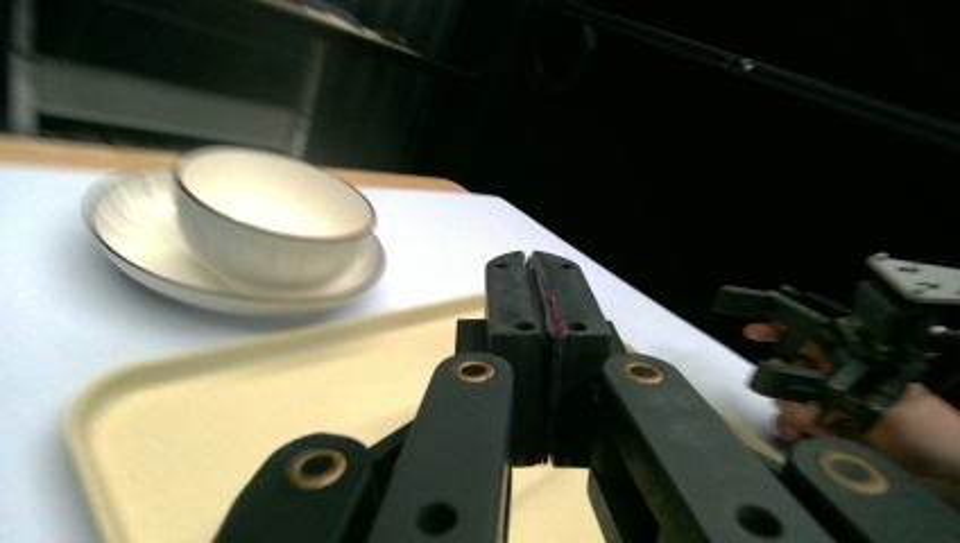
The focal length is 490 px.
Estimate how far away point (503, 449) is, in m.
0.057
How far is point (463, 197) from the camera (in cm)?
67.5
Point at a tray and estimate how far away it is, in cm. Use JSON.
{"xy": [182, 421], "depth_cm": 22.4}
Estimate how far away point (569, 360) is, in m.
0.080
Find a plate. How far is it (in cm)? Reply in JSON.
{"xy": [127, 209], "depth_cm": 31.8}
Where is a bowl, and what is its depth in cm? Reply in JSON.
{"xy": [259, 184], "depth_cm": 33.6}
